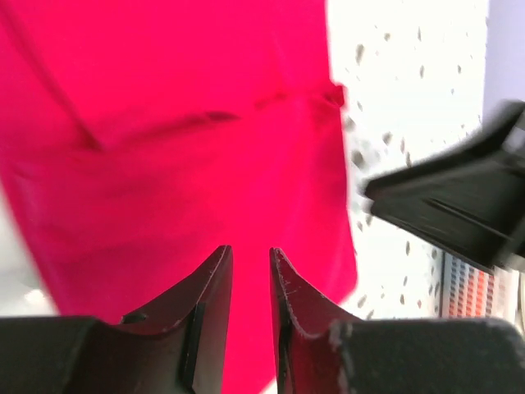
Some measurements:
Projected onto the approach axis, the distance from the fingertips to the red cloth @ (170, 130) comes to three inches.
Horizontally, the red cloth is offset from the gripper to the left.
